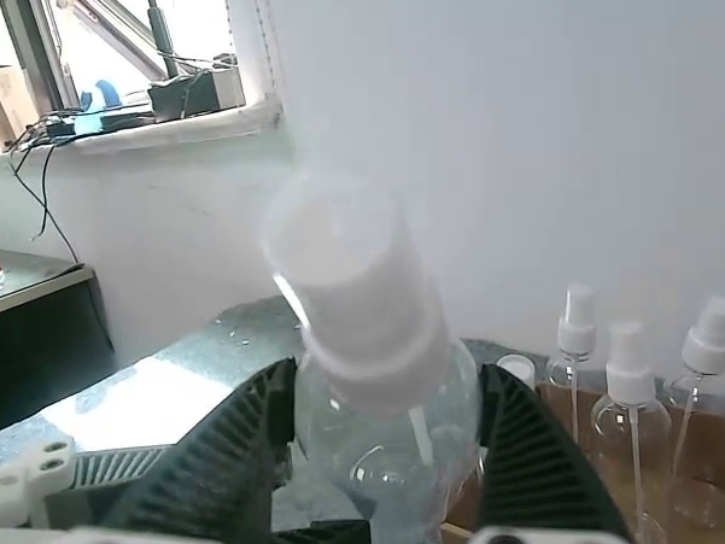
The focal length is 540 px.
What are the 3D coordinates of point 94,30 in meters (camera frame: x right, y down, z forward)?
(-0.515, -0.465, 1.066)

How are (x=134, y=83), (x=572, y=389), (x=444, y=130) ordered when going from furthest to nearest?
(x=134, y=83), (x=444, y=130), (x=572, y=389)

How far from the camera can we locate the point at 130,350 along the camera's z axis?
1.260 metres

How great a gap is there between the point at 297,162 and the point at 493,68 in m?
0.288

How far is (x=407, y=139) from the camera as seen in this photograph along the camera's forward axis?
0.548 m

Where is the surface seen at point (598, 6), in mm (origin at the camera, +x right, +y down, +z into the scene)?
(174, -195, 395)

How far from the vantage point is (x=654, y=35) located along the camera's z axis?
1.239ft

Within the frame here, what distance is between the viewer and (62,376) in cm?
129.2

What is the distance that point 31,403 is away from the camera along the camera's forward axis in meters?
1.262

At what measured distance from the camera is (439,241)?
56.7cm

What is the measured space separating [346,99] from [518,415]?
0.528 m

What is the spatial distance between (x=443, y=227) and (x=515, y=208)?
0.276ft

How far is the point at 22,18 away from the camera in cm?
115.7

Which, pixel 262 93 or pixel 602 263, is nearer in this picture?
pixel 602 263

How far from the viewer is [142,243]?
102.7cm

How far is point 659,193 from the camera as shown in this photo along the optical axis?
16.32 inches

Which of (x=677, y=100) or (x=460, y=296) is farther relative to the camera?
(x=460, y=296)

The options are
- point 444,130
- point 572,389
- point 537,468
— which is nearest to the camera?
point 537,468

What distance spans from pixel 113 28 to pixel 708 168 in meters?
1.023

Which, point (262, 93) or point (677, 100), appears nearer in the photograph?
point (677, 100)

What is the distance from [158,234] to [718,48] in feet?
2.845

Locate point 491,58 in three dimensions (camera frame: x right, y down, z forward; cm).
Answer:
(11.0, -18.3, 46.2)

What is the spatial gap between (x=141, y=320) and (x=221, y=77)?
60.8cm
